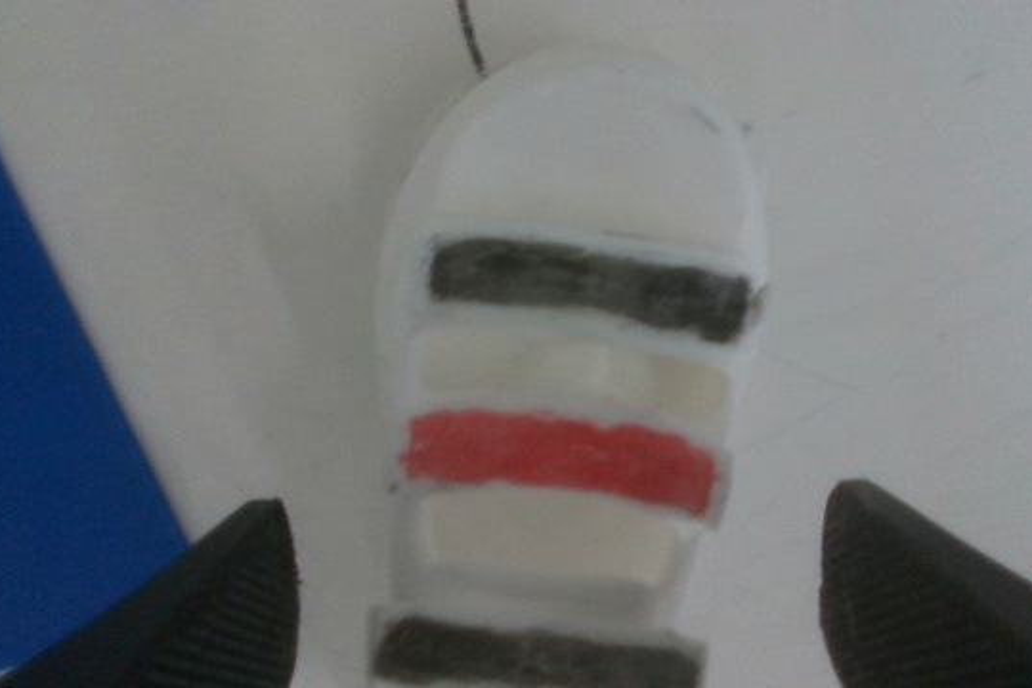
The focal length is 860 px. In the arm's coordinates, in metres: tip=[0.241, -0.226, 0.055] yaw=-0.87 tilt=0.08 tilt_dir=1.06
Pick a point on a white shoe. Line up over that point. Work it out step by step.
White shoe: pixel (566, 344)
Spot straight below the gripper: (565, 569)
Error right in the picture: about 0.001 m
Error up in the picture: about 0.034 m
Picture right, in the arm's axes = (cos(yaw), sin(yaw)) = (cos(-0.87), sin(-0.87)) = (0.645, -0.764)
Picture up, in the arm's axes = (-sin(yaw), cos(yaw)) = (0.764, 0.645)
Move = error right * picture right + error up * picture up = 0.001 * (0.645, -0.764) + 0.034 * (0.764, 0.645) = (0.027, 0.021) m
New position = tip + move = (0.241, -0.226) + (0.027, 0.021) = (0.268, -0.205) m
Distance to move = sqrt(0.027^2 + 0.021^2) = 0.034 m
Already lined up (within 0.02 m)? 0.034 >= 0.02, so no
